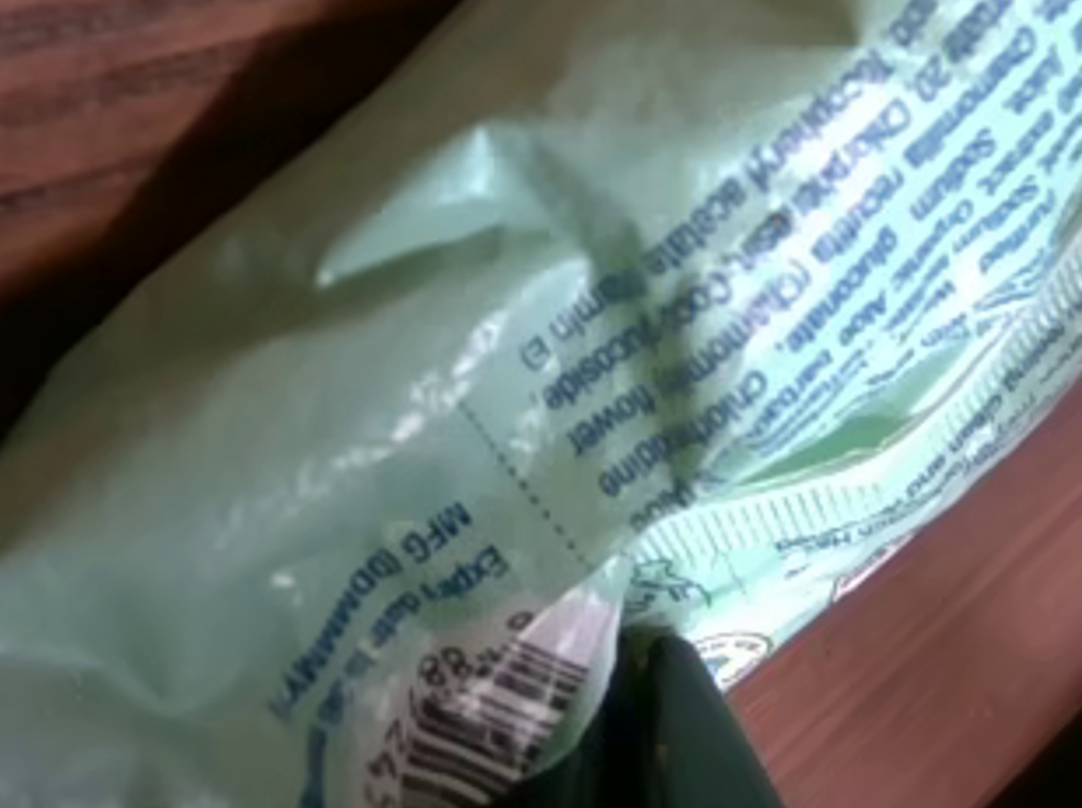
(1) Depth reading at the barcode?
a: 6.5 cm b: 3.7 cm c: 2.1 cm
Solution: a
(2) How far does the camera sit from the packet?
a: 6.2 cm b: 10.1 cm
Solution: a
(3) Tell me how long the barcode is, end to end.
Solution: 1.2 cm
